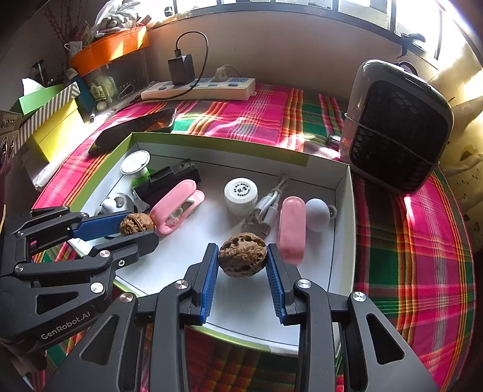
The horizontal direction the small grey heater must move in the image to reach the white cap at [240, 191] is left.
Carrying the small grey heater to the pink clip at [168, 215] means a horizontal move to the left in the frame.
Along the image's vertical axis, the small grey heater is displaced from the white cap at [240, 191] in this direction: up.
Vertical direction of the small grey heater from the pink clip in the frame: up
